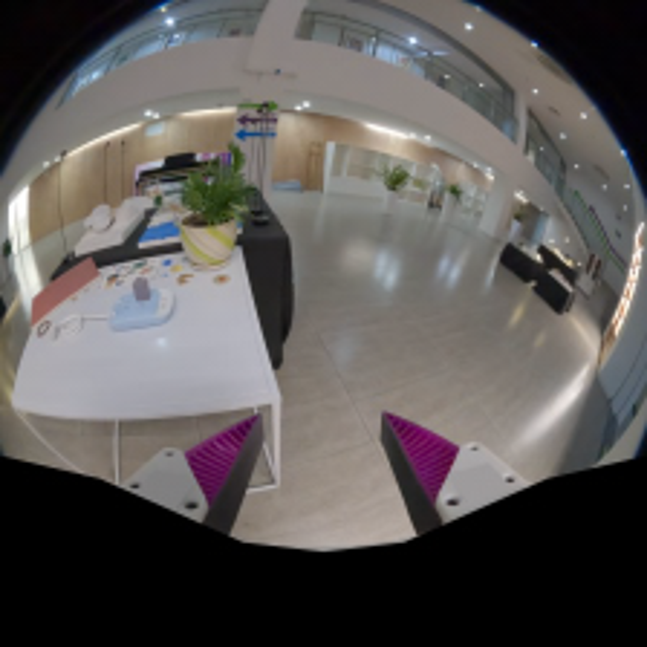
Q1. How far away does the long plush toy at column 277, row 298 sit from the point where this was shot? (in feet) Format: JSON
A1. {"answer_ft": null}

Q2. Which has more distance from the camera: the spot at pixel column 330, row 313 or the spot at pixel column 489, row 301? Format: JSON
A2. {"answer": "spot at pixel column 489, row 301"}

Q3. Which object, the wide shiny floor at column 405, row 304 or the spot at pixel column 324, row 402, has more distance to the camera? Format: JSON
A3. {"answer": "wide shiny floor at column 405, row 304"}

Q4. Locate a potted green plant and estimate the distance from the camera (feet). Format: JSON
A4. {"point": [212, 203], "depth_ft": 1.8}

